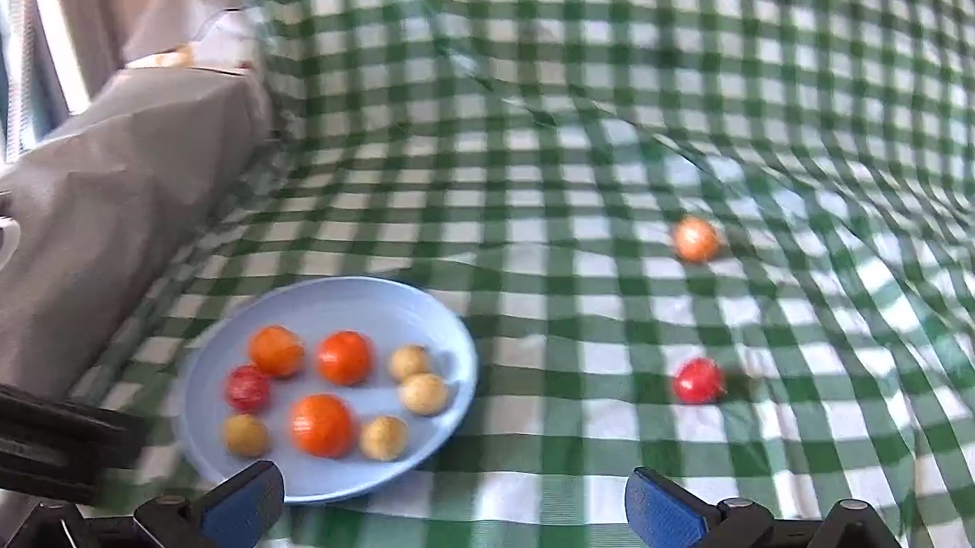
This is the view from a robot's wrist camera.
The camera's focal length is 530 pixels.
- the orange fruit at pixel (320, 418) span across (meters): 0.038
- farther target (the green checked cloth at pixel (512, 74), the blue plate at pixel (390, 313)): green checked cloth
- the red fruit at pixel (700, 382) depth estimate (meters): 0.316
